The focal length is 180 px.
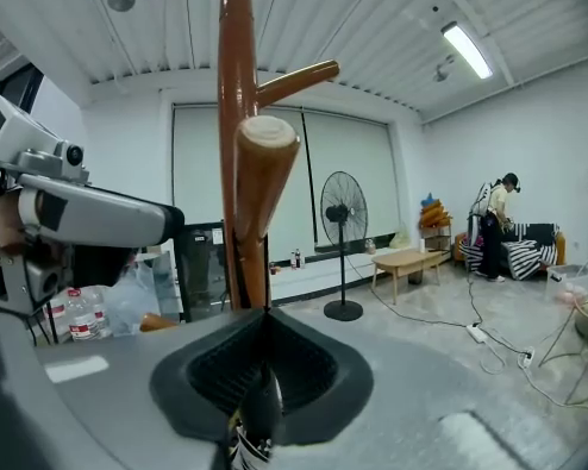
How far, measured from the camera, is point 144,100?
1292 mm

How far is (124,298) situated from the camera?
0.986m

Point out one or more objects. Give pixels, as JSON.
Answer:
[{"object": "umbrella", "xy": [254, 428]}]

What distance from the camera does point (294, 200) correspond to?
2259 mm

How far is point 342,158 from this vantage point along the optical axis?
2.443m

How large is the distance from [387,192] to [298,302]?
217.5 centimetres

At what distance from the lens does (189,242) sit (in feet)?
3.469

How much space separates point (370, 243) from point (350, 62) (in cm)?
241.2

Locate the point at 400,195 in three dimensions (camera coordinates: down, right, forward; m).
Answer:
(-0.620, 1.777, 2.793)

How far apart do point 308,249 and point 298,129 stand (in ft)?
5.303

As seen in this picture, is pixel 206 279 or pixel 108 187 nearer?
pixel 206 279

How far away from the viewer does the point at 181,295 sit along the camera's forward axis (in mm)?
1051

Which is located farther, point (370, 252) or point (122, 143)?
point (370, 252)

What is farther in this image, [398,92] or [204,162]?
[398,92]

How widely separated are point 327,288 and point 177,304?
5.577 feet

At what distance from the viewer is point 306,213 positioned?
232.5 centimetres

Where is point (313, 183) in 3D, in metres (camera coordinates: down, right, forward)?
(-0.667, 0.266, 2.316)

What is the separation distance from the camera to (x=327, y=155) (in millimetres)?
2365
